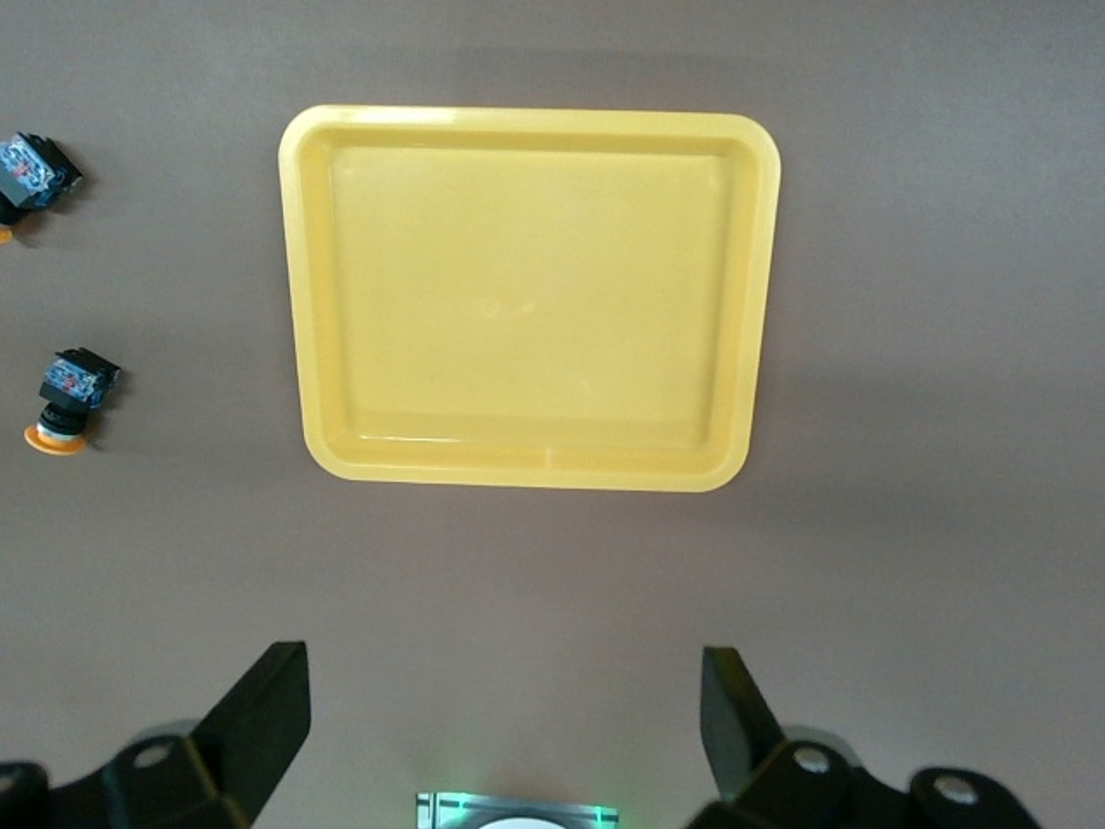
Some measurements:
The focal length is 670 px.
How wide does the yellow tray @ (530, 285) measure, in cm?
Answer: It measures about 33.6 cm.
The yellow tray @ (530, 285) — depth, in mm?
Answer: Its depth is about 492 mm.
